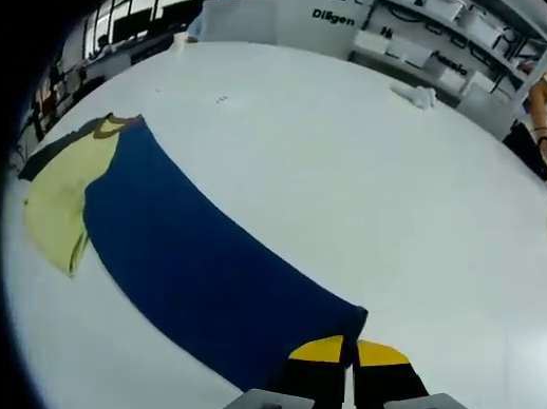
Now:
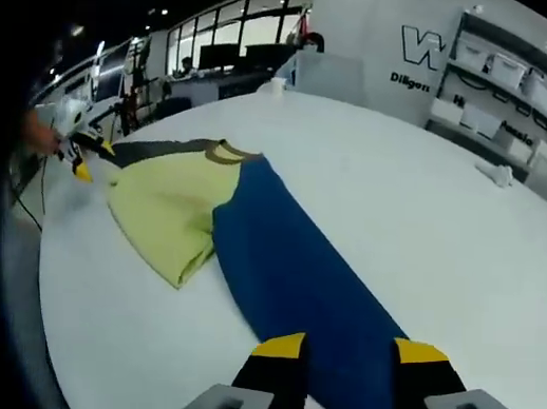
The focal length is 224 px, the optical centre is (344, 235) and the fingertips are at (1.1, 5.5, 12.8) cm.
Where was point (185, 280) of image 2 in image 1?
[75, 267]
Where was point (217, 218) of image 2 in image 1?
[88, 197]
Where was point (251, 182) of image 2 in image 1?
[124, 149]
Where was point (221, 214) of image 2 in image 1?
[93, 192]
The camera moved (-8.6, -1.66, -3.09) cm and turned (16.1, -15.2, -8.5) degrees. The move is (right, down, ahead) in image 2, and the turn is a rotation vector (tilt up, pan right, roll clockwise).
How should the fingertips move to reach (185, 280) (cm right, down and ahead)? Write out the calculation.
Same point in image 1: (75, 267)
Lens distortion: too large to triangulate
Estimated depth ≈ 17.8 cm
Right of the camera ≈ -15.8 cm
Down from the camera ≈ 4.4 cm
Offset = (right, down, depth) - fingertips = (-15.8, 4.4, 17.8) - (1.1, 5.5, 12.8) = (-16.9, -1.1, 5.0) cm
Between the fingers? no
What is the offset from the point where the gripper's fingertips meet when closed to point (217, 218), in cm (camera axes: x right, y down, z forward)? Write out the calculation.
Same point in image 1: (88, 197)
Lens distortion: too large to triangulate
Estimated depth ≈ 23.1 cm
Right of the camera ≈ -14.9 cm
Down from the camera ≈ -2.0 cm
Offset = (right, down, depth) - fingertips = (-14.9, -2.0, 23.1) - (1.1, 5.5, 12.8) = (-16.0, -7.5, 10.3) cm
Between the fingers? no
